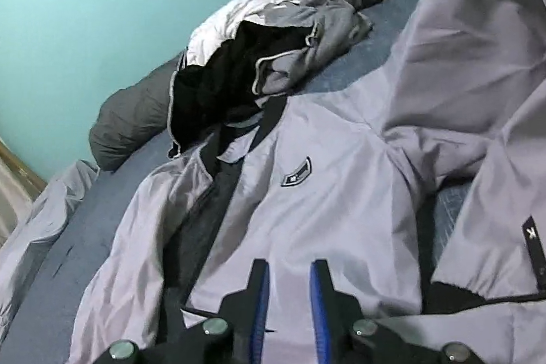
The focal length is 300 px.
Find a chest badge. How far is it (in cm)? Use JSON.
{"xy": [296, 174], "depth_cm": 33.8}
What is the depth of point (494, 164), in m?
0.164
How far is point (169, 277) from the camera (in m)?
0.336
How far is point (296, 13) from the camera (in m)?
0.651
